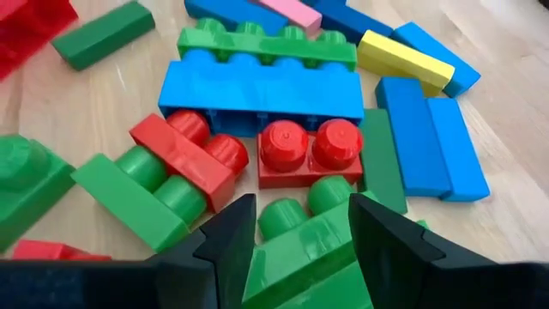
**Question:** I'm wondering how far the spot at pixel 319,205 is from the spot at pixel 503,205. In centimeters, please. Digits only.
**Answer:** 12.8

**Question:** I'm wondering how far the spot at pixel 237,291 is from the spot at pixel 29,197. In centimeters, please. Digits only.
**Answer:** 14.5

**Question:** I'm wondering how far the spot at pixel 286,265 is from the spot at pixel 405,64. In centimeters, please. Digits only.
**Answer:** 17.3

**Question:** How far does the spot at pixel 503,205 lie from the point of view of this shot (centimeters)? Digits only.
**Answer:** 18.2

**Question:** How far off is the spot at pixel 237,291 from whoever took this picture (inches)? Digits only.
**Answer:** 3.1

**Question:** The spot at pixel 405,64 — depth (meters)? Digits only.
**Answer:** 0.211

